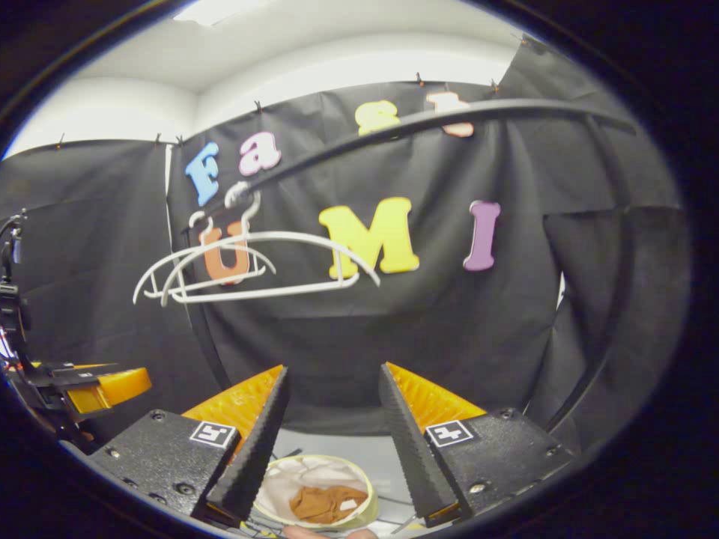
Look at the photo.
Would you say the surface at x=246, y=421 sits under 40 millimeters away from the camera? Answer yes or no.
No.

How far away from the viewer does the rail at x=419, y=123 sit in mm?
146

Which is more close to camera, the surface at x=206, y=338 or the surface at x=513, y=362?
surface at x=206, y=338

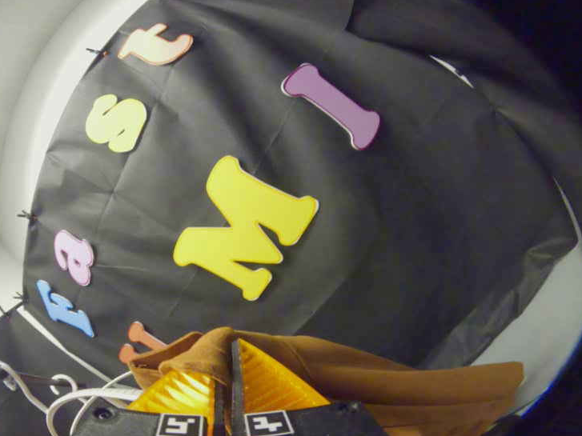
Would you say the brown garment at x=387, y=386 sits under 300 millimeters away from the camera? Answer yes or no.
Yes.

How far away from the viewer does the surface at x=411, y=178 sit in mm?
658

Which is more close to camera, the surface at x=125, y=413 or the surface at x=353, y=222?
surface at x=125, y=413

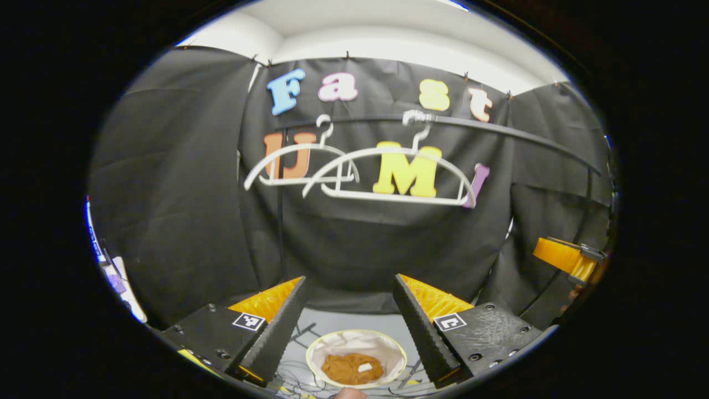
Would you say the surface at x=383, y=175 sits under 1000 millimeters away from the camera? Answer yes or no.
Yes.

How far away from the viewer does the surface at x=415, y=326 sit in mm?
74

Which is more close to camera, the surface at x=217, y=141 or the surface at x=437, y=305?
surface at x=437, y=305

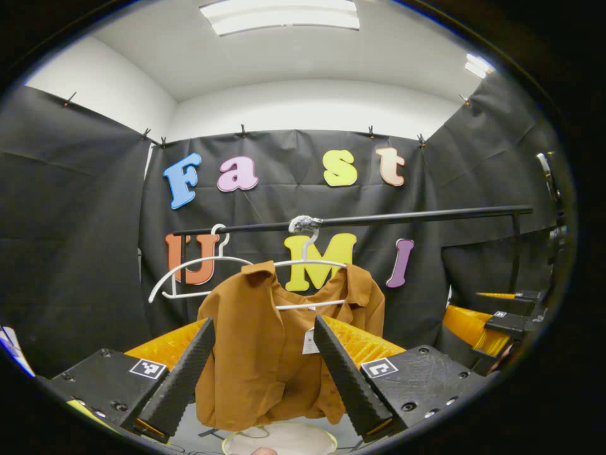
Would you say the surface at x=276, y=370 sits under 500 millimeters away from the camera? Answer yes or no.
Yes.

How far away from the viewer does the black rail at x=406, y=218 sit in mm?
268

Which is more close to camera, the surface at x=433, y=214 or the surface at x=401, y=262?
surface at x=433, y=214

